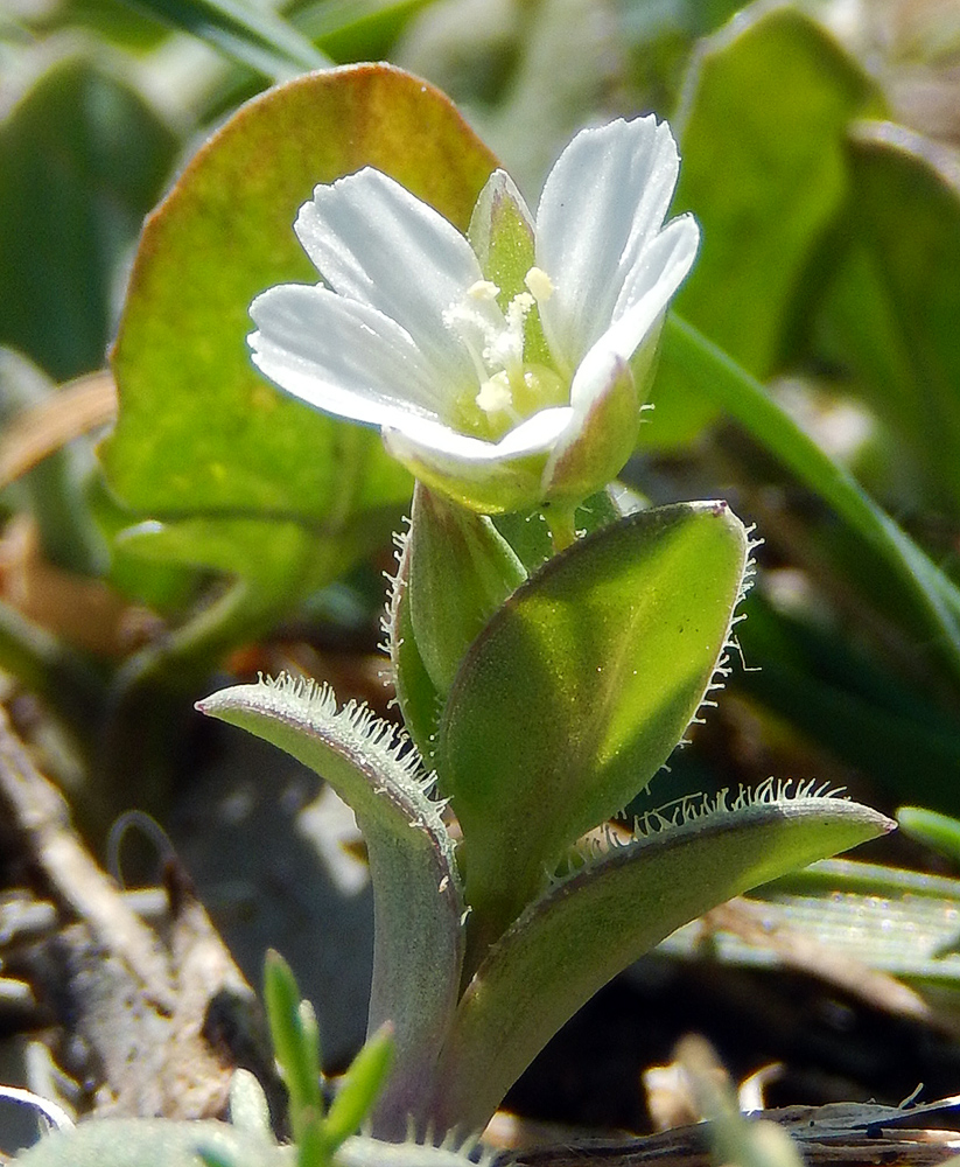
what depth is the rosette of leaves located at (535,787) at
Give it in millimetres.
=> Close to 42 millimetres.
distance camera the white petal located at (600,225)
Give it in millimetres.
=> Roughly 42 millimetres.
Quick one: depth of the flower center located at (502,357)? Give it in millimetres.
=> Around 43 millimetres.
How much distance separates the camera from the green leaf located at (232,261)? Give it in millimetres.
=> Depth: 50 millimetres.
